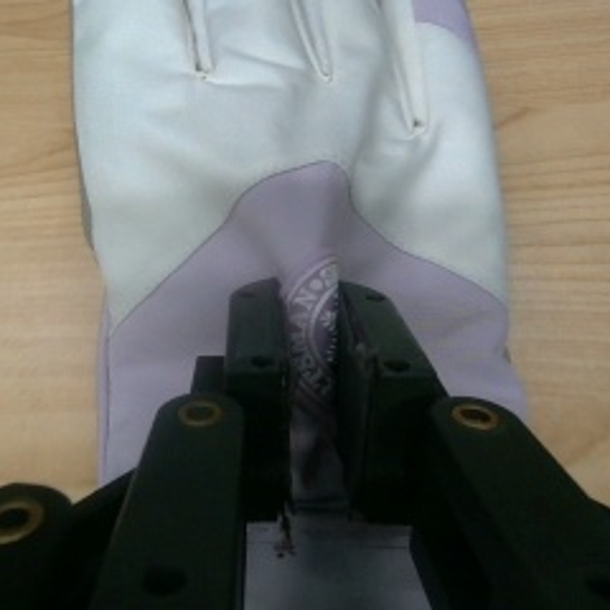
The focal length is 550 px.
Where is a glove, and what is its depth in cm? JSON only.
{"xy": [283, 123], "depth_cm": 9.4}
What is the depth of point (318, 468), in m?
0.091
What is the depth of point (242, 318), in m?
0.086
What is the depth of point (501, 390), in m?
0.113
